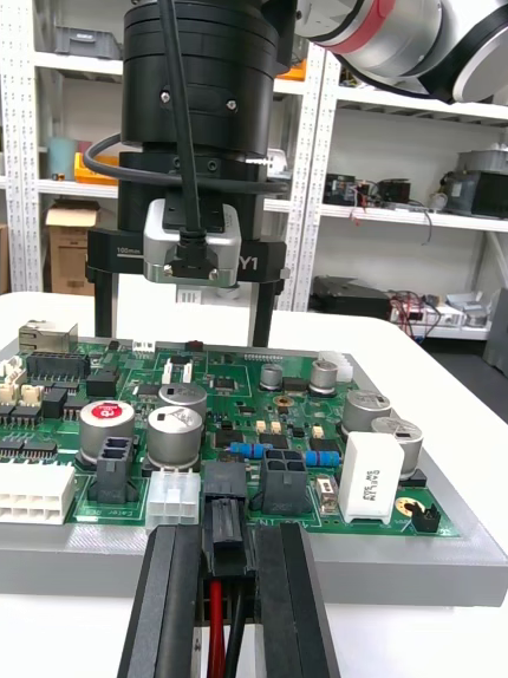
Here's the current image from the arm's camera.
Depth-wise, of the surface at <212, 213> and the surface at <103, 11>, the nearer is the surface at <212, 213>.
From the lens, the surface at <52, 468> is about 0.14 meters away.
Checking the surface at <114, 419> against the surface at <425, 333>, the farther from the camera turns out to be the surface at <425, 333>.
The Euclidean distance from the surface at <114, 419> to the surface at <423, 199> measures 3.41 meters.
